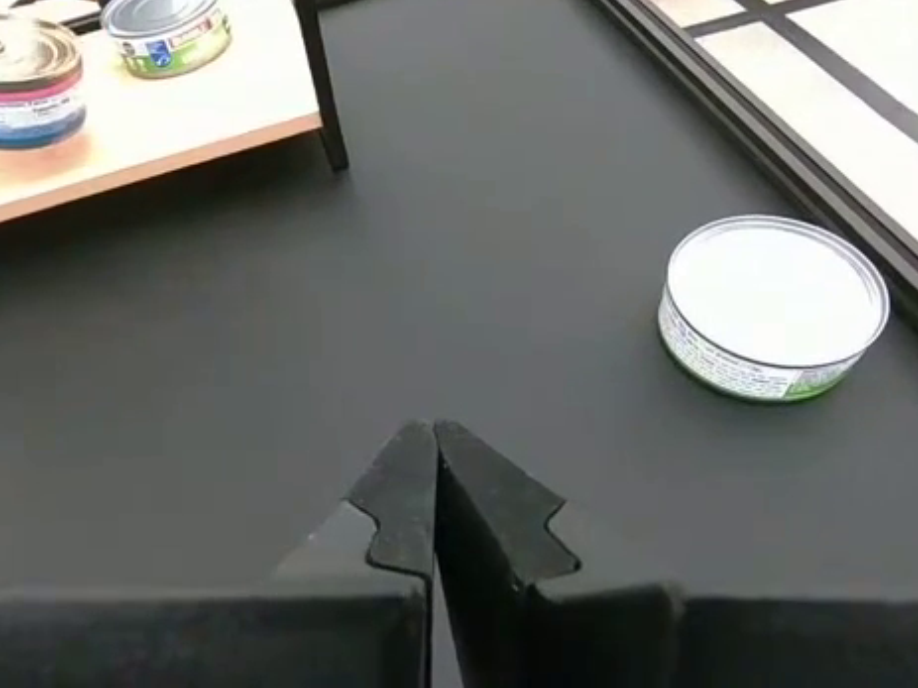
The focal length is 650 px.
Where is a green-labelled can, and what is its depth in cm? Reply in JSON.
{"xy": [163, 20], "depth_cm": 42.9}
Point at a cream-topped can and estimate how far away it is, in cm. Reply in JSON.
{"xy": [776, 294], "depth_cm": 27.6}
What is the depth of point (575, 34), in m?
0.479
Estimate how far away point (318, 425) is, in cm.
31.3
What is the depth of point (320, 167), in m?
0.431
